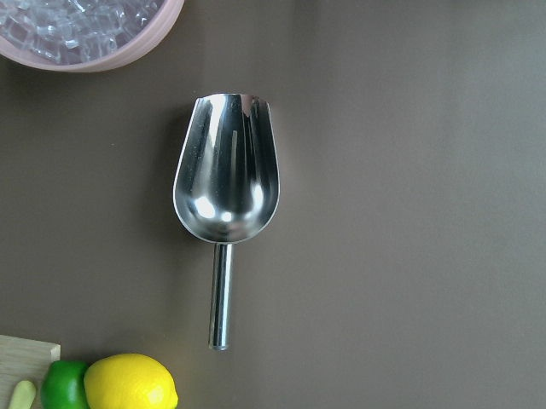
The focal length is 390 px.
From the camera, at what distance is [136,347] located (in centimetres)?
41.4

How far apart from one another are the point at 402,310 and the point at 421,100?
0.208 metres

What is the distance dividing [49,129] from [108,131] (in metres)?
0.062

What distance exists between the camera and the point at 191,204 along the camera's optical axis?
364 millimetres

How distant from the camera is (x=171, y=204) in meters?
0.403

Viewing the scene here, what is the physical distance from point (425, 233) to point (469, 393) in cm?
17.0

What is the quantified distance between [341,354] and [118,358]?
0.221m

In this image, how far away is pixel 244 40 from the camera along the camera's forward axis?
38.9cm

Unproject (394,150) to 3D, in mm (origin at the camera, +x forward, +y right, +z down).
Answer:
(387, 118, -52)

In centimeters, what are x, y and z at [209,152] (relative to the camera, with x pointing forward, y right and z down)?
(37.6, -6.2, -4.8)

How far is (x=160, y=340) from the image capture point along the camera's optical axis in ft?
1.352

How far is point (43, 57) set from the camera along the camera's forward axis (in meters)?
0.330

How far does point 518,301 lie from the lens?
38.9 cm

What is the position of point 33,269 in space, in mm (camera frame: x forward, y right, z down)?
(416, -254, 70)

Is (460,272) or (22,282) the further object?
(22,282)

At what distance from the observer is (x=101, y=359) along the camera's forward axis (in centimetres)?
41.7

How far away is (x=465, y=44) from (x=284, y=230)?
0.250 meters

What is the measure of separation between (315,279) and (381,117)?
0.174 m

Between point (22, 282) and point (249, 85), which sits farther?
point (22, 282)

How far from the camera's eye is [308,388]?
40.6cm

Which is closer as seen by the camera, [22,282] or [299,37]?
[299,37]
